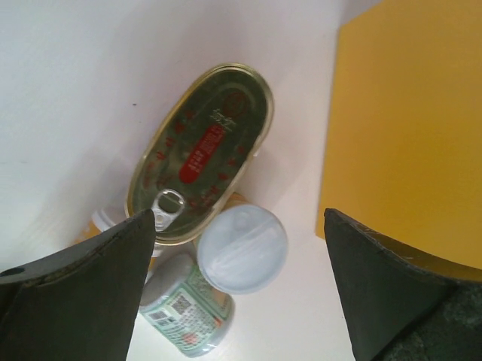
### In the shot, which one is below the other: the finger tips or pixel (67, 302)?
Pixel (67, 302)

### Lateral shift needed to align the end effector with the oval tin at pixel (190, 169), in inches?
Left 1.5 inches

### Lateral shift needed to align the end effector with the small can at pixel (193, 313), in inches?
Left 1.6 inches

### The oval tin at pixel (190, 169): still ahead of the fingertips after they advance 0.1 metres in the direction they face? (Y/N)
N

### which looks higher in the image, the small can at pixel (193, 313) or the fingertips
The fingertips

